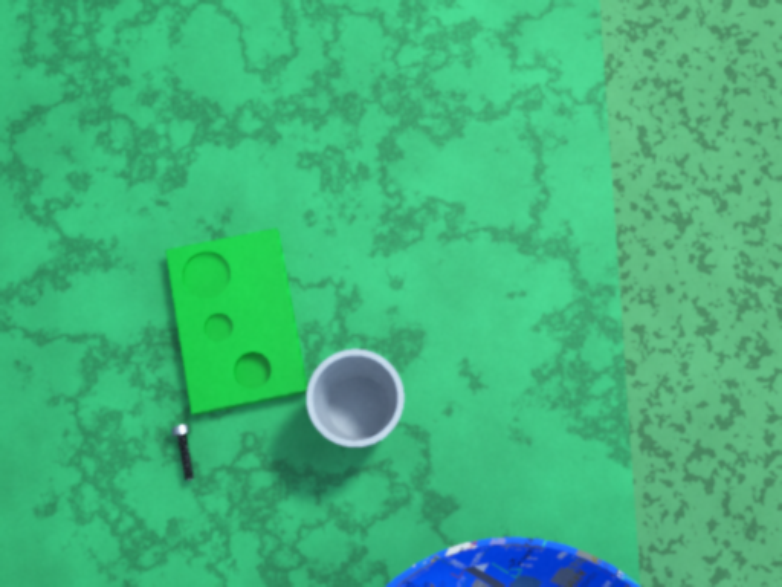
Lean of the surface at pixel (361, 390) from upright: 90 deg
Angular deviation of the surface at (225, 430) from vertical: 90 deg
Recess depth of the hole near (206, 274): 0.4 centimeters
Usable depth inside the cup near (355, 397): 4.5 centimeters
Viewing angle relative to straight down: 12 deg
